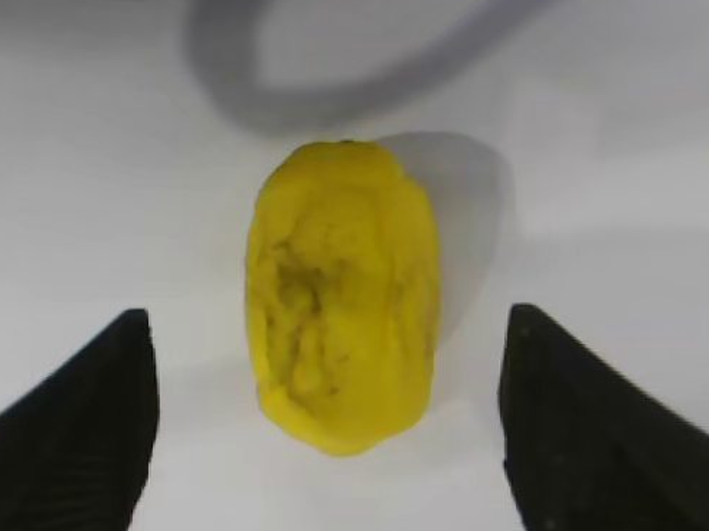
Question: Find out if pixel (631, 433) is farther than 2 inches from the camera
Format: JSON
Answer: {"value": true}

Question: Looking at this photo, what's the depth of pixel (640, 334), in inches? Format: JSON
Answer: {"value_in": 7}

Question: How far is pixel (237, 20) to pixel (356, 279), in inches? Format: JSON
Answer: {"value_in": 3}

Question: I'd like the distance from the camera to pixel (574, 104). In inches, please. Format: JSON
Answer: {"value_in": 7}

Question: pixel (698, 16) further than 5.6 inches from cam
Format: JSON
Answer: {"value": true}

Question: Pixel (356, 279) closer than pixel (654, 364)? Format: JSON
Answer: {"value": true}

